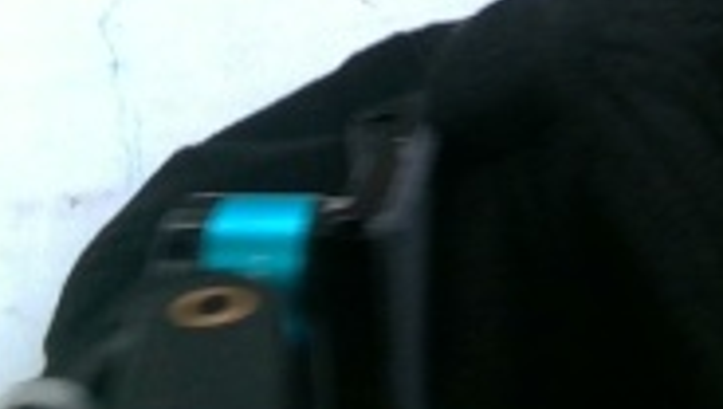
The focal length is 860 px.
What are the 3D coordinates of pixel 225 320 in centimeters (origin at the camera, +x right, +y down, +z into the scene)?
(-1.0, 0.9, 7.1)

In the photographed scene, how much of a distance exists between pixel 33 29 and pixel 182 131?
6.5 centimetres

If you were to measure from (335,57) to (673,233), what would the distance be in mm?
166

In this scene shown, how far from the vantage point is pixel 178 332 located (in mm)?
71

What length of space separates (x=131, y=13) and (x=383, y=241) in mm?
214

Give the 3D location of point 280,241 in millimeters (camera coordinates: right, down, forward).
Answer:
(-7, 3, 84)

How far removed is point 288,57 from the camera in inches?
10.22

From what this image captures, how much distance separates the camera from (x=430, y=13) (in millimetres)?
274

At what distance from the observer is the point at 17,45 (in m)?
0.264

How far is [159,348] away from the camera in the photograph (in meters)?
0.069

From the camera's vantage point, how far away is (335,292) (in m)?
0.085

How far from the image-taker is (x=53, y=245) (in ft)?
0.707

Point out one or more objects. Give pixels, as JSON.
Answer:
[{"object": "cap", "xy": [713, 64]}]

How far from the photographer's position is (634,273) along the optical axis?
107 millimetres
